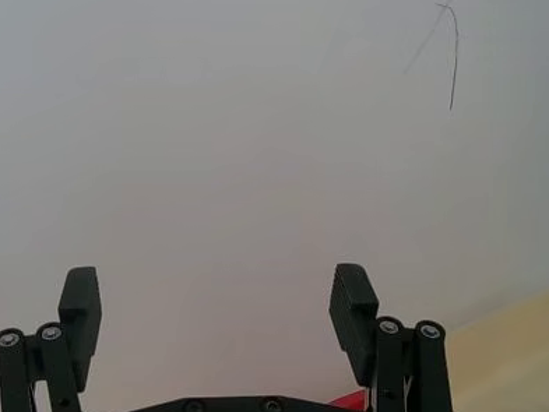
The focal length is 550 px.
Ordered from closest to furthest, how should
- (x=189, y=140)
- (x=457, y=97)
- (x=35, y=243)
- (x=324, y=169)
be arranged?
(x=35, y=243) < (x=189, y=140) < (x=324, y=169) < (x=457, y=97)

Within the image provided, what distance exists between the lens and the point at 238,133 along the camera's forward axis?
1.493ft

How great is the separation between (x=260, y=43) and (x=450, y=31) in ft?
0.752

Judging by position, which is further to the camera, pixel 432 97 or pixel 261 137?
pixel 432 97

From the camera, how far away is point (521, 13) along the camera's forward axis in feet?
2.080

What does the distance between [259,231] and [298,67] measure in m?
0.144

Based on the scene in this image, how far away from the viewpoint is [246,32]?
0.441 meters

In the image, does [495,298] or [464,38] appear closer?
[464,38]

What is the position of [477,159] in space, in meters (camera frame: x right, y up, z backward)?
(0.224, 0.051, -0.643)

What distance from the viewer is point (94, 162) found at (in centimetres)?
38.6

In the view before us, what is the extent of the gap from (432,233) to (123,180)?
0.363 metres

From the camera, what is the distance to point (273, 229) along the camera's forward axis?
1.613 ft

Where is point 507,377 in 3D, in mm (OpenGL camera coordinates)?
(268, -200, -662)

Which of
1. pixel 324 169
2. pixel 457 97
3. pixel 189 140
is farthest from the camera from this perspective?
pixel 457 97

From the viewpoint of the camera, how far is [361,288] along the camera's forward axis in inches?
6.73

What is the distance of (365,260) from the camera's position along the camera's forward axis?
22.32 inches

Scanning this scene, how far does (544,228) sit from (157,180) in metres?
0.543

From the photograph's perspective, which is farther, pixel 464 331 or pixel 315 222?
pixel 464 331

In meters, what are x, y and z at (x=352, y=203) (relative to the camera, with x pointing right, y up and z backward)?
(0.074, 0.002, -0.546)

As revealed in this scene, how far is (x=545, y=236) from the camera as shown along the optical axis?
748 mm

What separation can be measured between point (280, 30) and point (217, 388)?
0.310m

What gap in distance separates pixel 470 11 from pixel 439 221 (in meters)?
0.219

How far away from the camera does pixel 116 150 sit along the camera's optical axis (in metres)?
0.395
